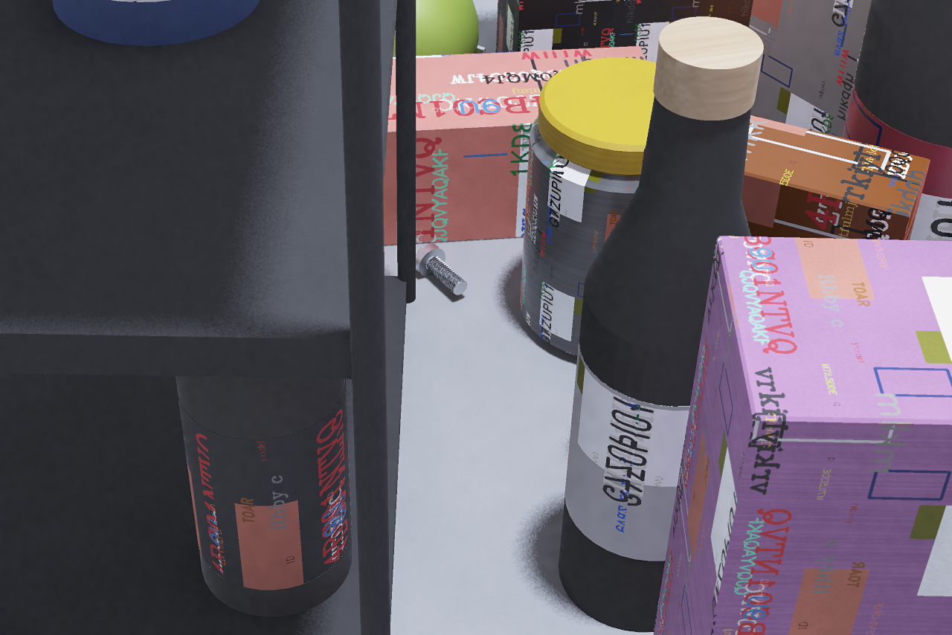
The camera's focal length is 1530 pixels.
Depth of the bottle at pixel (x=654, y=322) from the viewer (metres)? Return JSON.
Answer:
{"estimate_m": 0.475}
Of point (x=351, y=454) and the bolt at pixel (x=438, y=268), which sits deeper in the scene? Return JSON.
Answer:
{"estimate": "bolt at pixel (x=438, y=268)"}
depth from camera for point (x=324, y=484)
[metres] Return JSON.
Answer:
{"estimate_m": 0.520}
